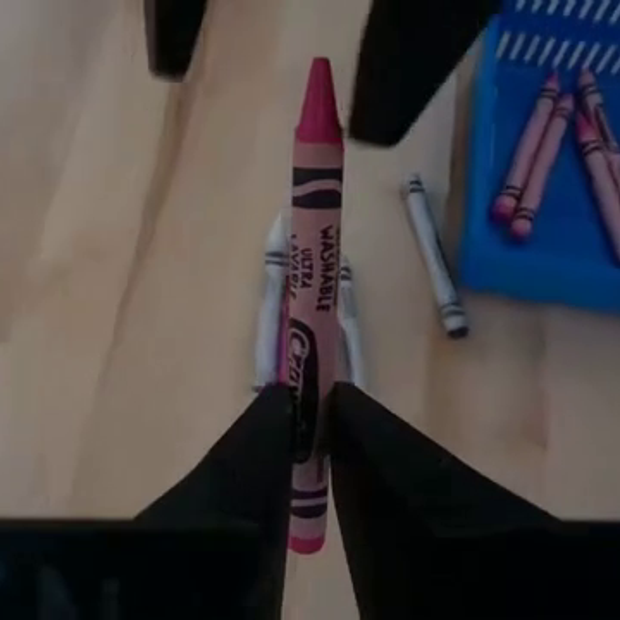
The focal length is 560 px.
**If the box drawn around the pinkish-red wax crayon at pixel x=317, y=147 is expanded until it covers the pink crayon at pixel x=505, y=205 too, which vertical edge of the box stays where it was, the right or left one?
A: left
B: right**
A: left

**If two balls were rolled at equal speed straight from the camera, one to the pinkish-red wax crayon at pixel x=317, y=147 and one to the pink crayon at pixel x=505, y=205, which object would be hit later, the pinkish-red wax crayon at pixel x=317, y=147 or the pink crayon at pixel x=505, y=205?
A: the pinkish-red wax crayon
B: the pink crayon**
B: the pink crayon

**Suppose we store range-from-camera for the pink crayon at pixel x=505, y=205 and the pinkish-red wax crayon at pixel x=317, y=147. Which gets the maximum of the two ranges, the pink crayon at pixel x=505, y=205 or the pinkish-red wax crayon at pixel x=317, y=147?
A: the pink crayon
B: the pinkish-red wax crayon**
A: the pink crayon

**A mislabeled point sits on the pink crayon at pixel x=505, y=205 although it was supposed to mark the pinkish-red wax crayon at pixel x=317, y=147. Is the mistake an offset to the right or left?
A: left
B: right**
B: right

